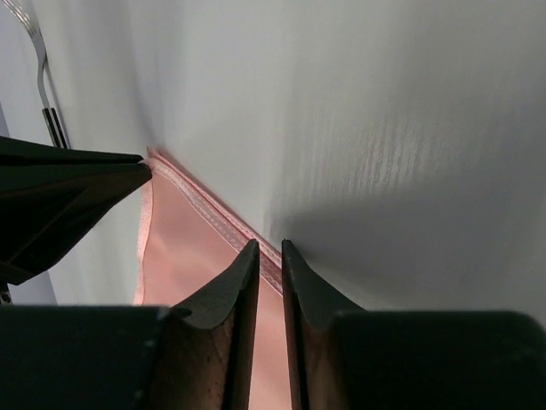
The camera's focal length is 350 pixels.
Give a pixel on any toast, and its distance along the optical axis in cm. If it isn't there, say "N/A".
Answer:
N/A
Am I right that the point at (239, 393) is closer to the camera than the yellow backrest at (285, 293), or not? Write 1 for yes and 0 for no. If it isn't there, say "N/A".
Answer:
N/A
